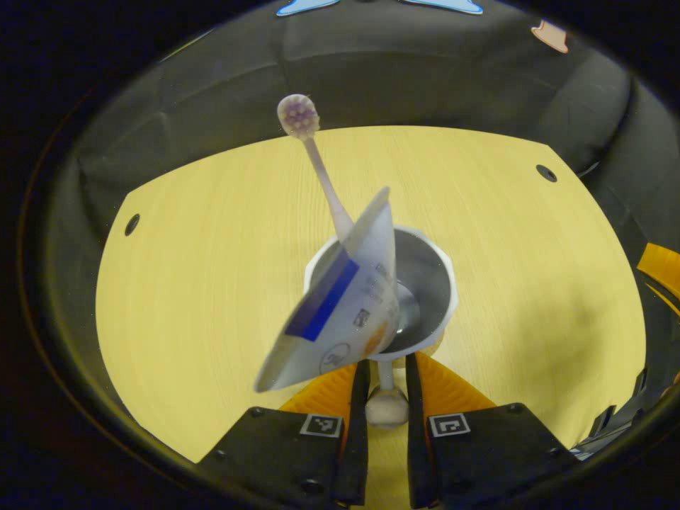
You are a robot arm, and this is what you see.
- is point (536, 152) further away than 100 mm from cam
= Yes.
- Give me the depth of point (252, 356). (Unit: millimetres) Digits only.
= 222
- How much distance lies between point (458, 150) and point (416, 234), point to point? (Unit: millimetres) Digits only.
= 370
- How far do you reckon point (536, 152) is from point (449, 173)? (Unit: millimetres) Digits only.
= 345
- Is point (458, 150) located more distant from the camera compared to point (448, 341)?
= Yes.
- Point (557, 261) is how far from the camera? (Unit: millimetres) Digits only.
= 223
